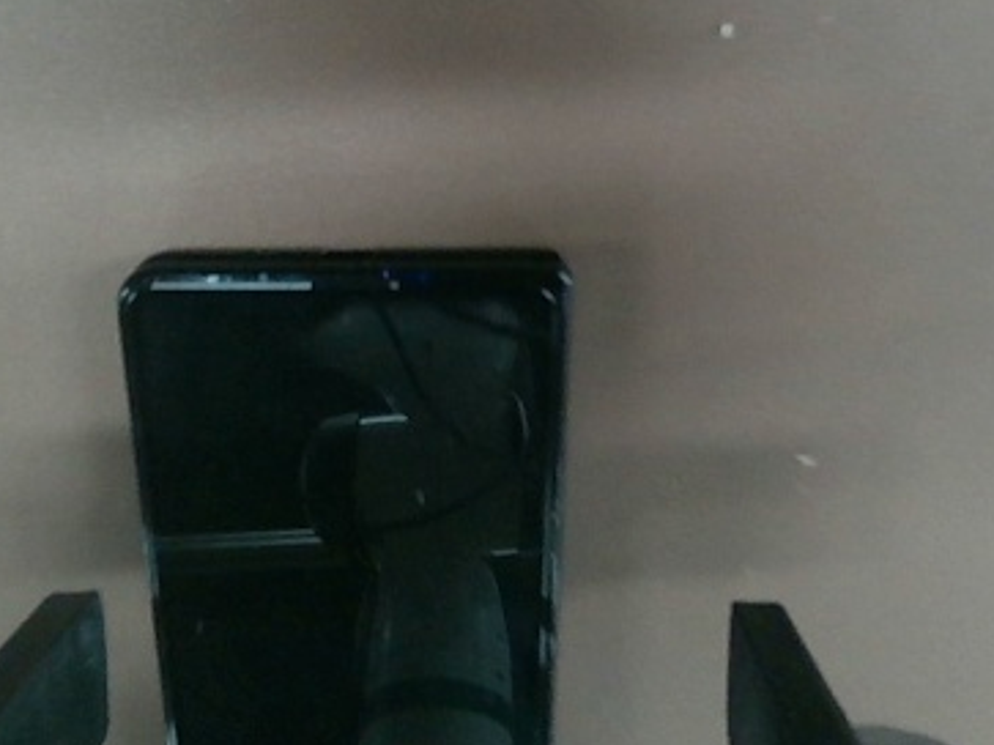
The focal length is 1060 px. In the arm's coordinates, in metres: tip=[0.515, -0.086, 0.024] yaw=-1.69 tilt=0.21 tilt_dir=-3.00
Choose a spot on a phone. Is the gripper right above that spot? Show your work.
Phone: pixel (349, 538)
Where the gripper would land: (426, 560)
Gap right in the image ~ -0.013 m
Gap up in the image ~ 0.005 m
Image right, in the arm's axes = (cos(yaw), sin(yaw)) = (cos(-1.69), sin(-1.69)) = (-0.119, -0.993)
Image up, in the arm's axes = (-sin(yaw), cos(yaw)) = (0.993, -0.119)
Move = gap right * image right + gap up * image up = -0.013 * (-0.119, -0.993) + 0.005 * (0.993, -0.119) = (0.007, 0.012) m
Target = tip + move = (0.515, -0.086) + (0.007, 0.012) = (0.522, -0.074) m
Distance to move = sqrt(0.007**2 + 0.012**2) = 0.014 m
Lined up (within 0.02 m)? 0.014 < 0.02, so yes
